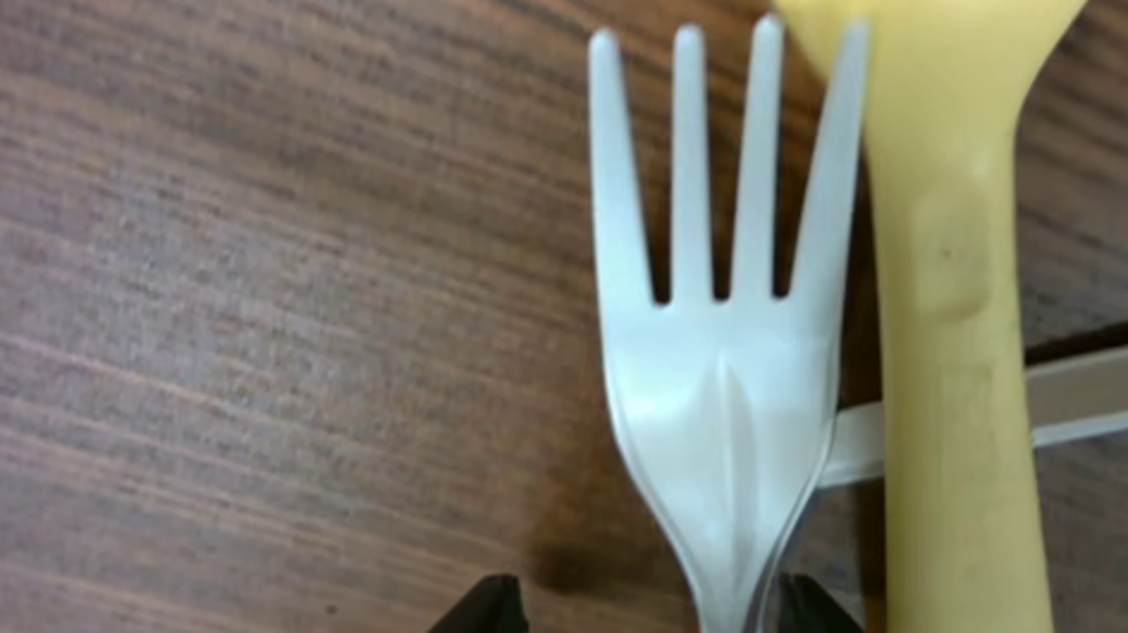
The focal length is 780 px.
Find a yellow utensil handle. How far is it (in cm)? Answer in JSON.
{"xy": [971, 615], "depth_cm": 9.1}
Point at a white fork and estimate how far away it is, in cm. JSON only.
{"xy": [720, 369], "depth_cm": 8.6}
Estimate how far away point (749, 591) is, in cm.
9.6
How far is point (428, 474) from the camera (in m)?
0.099
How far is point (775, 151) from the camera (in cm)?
7.9
